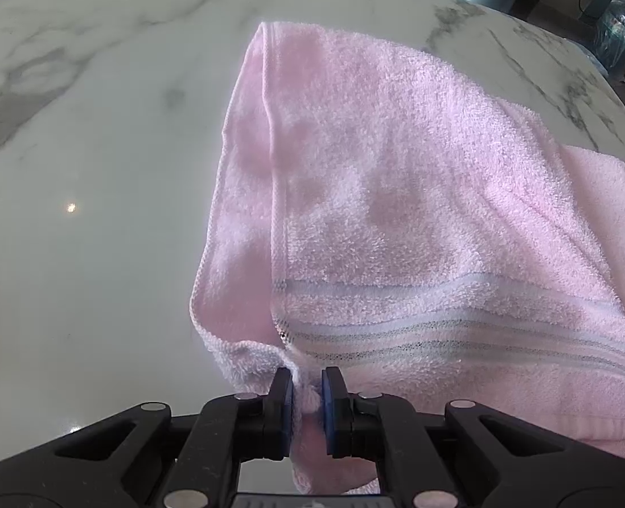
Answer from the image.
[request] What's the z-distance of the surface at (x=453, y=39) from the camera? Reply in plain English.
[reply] Somewhere near 41.4cm.
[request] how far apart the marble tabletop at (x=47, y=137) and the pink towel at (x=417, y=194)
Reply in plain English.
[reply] About 23.3cm, straight-line.
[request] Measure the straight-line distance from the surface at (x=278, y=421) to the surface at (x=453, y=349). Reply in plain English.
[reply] Roughly 13.1cm.
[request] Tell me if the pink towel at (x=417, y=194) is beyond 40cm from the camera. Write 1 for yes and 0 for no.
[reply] 0
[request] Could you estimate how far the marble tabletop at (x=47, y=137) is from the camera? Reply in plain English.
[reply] Roughly 22.7cm from the viewpoint.
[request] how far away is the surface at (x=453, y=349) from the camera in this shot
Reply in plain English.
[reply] Roughly 20.2cm from the viewpoint.
